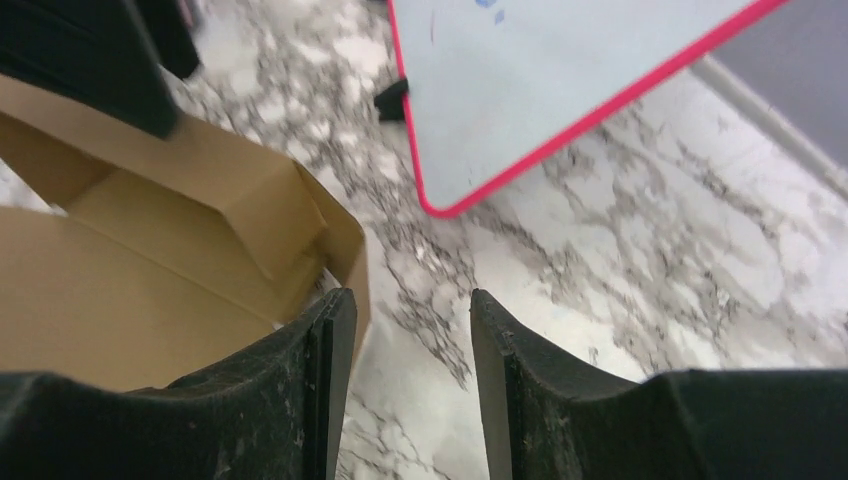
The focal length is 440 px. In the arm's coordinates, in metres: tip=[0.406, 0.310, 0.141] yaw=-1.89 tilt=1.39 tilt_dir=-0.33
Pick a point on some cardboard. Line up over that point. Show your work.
Cardboard: pixel (151, 280)
Going straight down, the gripper lands at: (405, 377)
Error right in the picture ≈ -0.166 m
Error up in the picture ≈ 0.058 m
Picture right, in the arm's axes = (cos(yaw), sin(yaw)) = (cos(-1.89), sin(-1.89)) = (-0.314, -0.949)
Picture up, in the arm's axes = (-sin(yaw), cos(yaw)) = (0.949, -0.314)
Move = error right · picture right + error up · picture up = -0.166 · (-0.314, -0.949) + 0.058 · (0.949, -0.314) = (0.107, 0.139) m
Target = tip + move = (0.406, 0.310) + (0.107, 0.139) = (0.513, 0.449) m
Length of the move = √(0.107² + 0.139²) = 0.175 m
Lined up already (within 0.02 m)? 0.175 ≥ 0.02, so no
